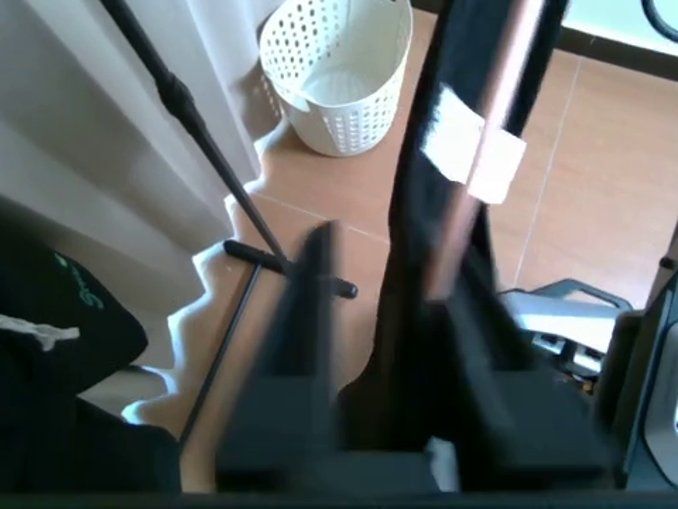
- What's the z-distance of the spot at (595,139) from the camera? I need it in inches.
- roughly 54.3 inches
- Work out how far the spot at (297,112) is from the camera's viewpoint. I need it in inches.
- roughly 47.4 inches
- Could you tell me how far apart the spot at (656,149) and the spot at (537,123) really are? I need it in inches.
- roughly 13.9 inches
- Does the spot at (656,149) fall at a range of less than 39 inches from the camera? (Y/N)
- N
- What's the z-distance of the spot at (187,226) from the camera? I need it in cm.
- roughly 112.5 centimetres
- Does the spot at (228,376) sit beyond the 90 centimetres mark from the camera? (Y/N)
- Y
